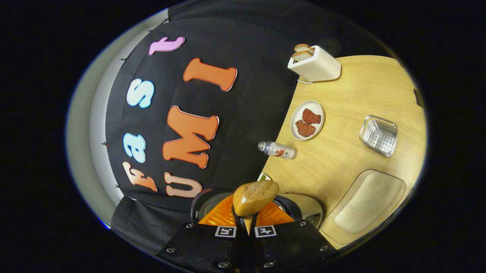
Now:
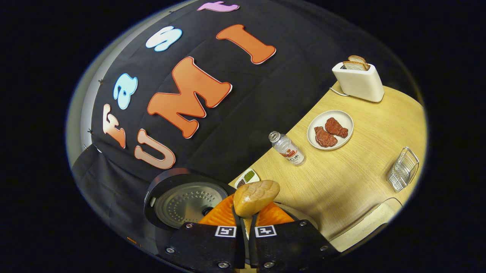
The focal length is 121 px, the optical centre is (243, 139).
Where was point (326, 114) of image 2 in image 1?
[300, 107]
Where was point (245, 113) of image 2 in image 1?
[238, 133]
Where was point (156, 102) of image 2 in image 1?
[168, 150]
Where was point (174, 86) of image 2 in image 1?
[175, 134]
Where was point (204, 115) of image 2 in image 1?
[208, 147]
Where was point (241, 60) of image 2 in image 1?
[214, 92]
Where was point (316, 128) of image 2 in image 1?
[296, 123]
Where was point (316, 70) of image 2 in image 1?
[279, 70]
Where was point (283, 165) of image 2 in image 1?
[284, 162]
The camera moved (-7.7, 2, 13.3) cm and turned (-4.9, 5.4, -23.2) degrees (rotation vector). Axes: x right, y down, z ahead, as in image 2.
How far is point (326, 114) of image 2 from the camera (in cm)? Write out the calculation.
Match in image 1: (300, 107)
Lens distortion: too large to triangulate
Depth ≈ 44.1 cm
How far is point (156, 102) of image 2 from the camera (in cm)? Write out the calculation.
Match in image 1: (168, 150)
Lens distortion: too large to triangulate
Depth ≈ 45.9 cm
